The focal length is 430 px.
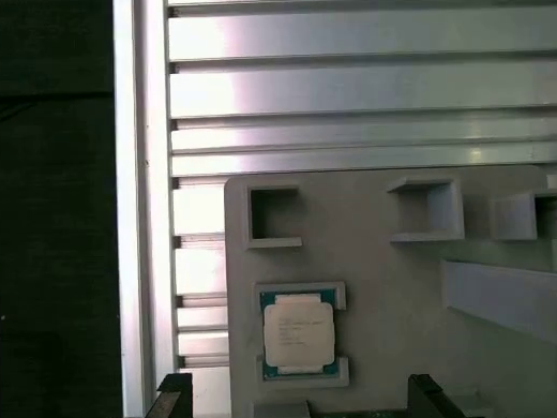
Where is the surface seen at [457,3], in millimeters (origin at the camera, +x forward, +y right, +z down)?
(300, 126, -144)

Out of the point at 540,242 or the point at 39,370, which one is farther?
the point at 39,370

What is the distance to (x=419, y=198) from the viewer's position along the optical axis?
0.931 ft

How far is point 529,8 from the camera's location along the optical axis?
0.985ft

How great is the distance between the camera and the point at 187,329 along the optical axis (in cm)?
28.3

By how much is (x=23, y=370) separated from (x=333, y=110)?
1165 millimetres

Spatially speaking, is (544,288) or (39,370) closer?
(544,288)

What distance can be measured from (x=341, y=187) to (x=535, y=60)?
0.166 m

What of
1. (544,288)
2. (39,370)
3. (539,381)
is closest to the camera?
(544,288)

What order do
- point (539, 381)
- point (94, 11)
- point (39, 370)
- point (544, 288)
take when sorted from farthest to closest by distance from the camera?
point (94, 11)
point (39, 370)
point (539, 381)
point (544, 288)

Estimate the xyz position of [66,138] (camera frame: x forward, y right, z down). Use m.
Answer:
(1.138, -0.571, -0.189)

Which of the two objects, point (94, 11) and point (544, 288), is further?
point (94, 11)

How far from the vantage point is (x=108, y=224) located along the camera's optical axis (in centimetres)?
112.2

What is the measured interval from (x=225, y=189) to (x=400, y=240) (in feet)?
0.383

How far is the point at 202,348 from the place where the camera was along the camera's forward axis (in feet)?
0.924

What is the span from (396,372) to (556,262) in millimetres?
133

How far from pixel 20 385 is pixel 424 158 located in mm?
1207

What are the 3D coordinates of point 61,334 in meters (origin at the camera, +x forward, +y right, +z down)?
(1.095, -0.569, 0.330)

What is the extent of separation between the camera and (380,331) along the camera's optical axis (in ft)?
0.911

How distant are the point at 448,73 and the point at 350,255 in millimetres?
144

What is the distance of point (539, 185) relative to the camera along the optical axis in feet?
0.944

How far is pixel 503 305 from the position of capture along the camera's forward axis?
21.1cm

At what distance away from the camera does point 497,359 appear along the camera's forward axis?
279mm
